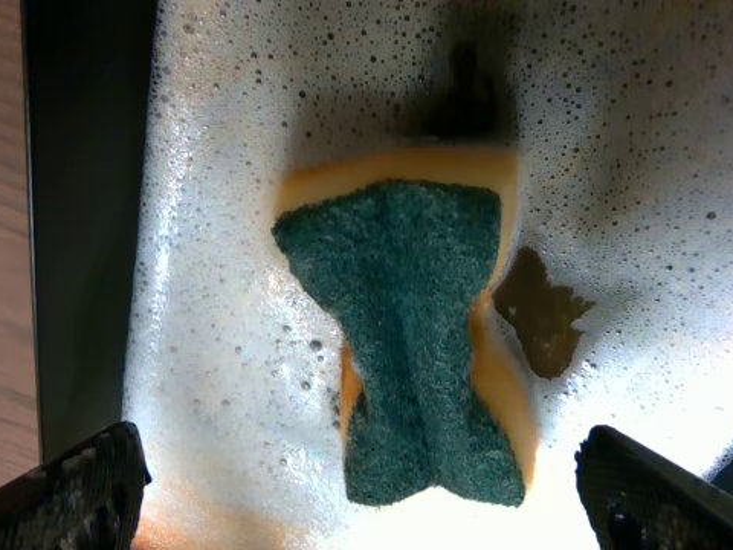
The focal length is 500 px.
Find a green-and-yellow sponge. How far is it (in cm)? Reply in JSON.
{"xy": [420, 352], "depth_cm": 10.0}
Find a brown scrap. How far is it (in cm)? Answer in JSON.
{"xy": [539, 312], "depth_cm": 13.0}
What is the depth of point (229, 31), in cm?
11.4
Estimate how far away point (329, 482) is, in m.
0.169
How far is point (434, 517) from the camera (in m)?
0.166
